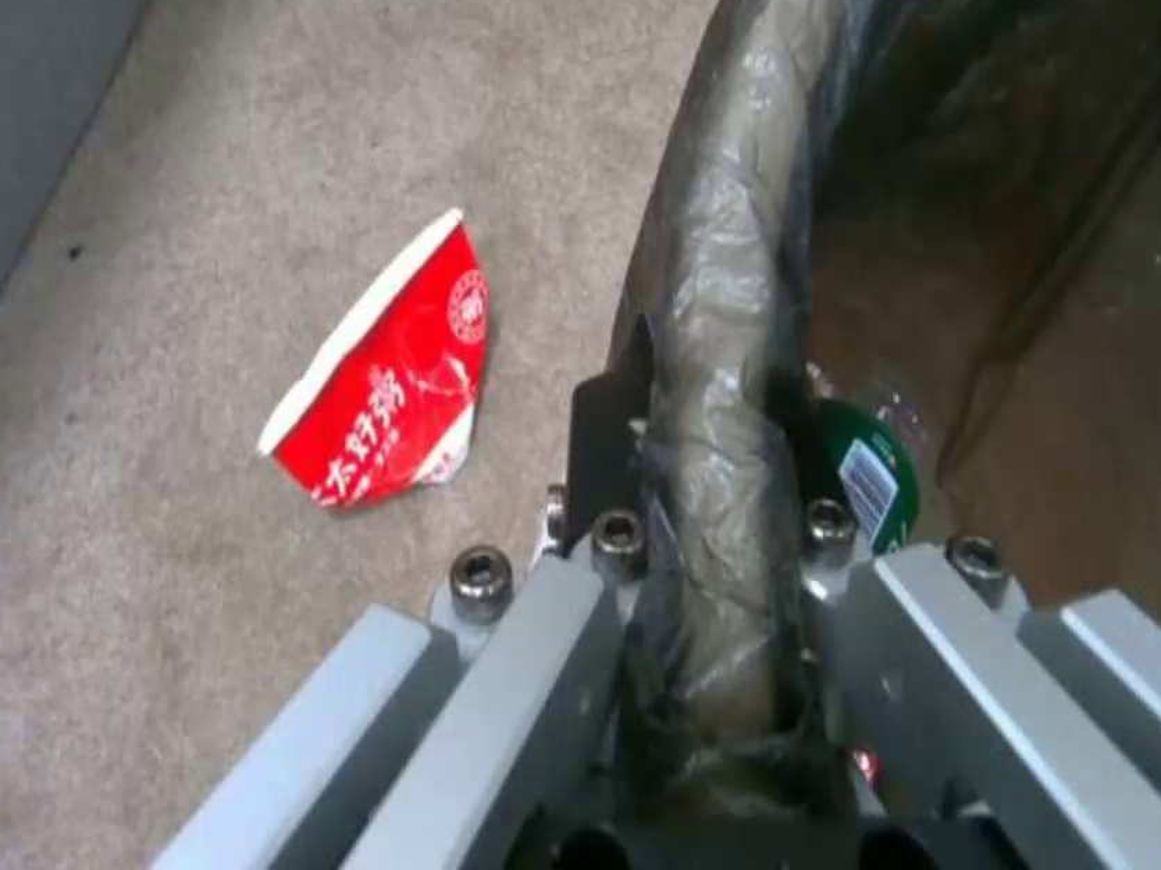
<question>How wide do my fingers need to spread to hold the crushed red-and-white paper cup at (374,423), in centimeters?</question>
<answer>roughly 9.9 centimeters</answer>
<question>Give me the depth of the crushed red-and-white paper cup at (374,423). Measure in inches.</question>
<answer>roughly 17.1 inches</answer>
